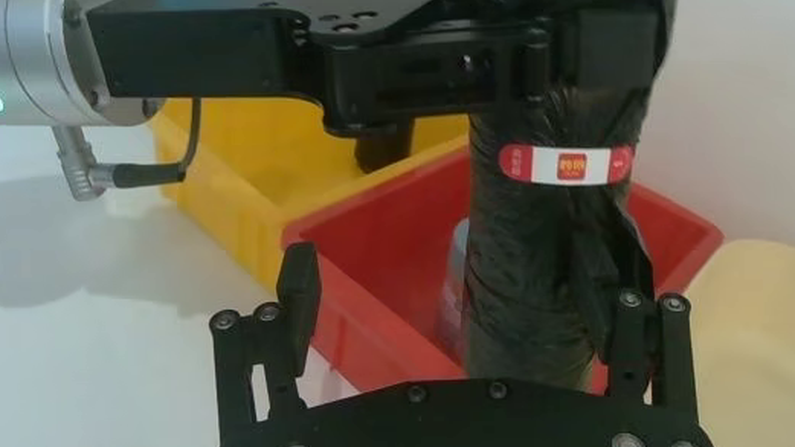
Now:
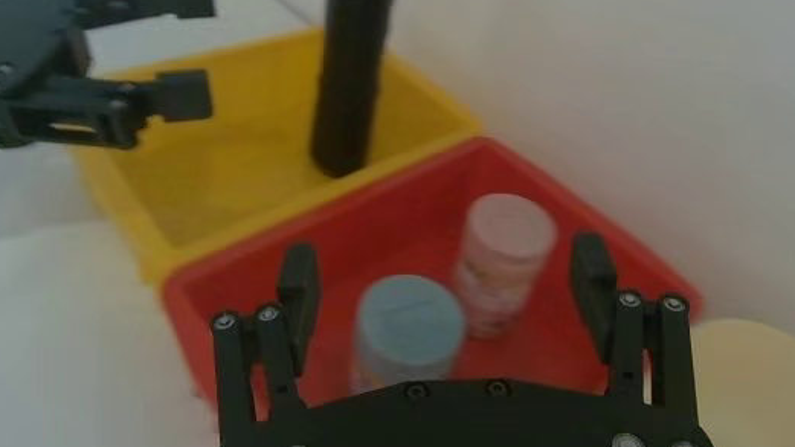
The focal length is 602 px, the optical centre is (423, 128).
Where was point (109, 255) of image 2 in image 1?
[201, 244]
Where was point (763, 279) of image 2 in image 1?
[766, 221]
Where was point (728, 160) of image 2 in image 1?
[724, 123]
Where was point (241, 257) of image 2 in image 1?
[343, 213]
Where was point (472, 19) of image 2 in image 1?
hidden
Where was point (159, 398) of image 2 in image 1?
hidden
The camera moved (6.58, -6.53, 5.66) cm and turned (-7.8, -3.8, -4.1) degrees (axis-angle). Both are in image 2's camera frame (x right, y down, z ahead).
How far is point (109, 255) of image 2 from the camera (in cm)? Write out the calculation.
Same point in image 1: (201, 244)
Lens distortion: small
Corrected for the turn = (201, 244) rotated by (7.8, 3.8, 4.1) degrees = (244, 145)
Shift in x = 244 − 109 = 135 px
Pixels from centre = 244 − 423 = -179 px
Depth = (focal length × move right − pixels from centre × move ahead) ÷ shift = (602 × 6.58 − (-179) × 5.66) ÷ 135 = (3961.16 − (-1013.14)) ÷ 135 = 4974.3 ÷ 135 = 36.8 cm
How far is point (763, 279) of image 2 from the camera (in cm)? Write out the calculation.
Same point in image 1: (766, 221)
Lens distortion: small
Corrected for the turn = (766, 221) rotated by (7.8, 3.8, 4.1) degrees = (811, 167)
Shift in y = 167 − 279 = -112 px
Pixels from centre = 167 − 128 = 39 px
Depth = (focal length × move down − pixels from centre × move ahead) ÷ shift = (602 × (-6.53) − 39 × 5.66) ÷ (-112) = (-3931.06 − 220.74) ÷ (-112) = -4151.8 ÷ (-112) = 37.1 cm
